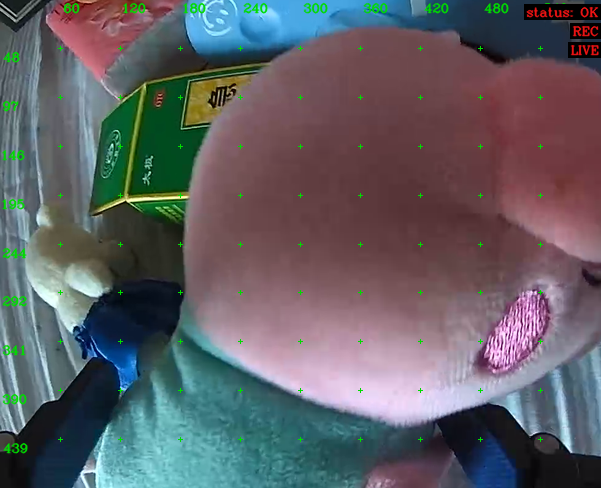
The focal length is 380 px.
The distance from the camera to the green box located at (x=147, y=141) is 13.7 cm.
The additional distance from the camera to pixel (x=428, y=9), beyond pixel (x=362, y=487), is 3.6 cm.
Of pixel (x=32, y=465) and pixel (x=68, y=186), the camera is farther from pixel (x=68, y=186).
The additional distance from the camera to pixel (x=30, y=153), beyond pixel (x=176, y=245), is 3.6 cm.
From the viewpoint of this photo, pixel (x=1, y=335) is 18.5 cm away.
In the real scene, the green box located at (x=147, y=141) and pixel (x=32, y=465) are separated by 12.1 cm, point to point.
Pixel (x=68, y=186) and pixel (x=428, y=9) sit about 20.7 cm from each other.
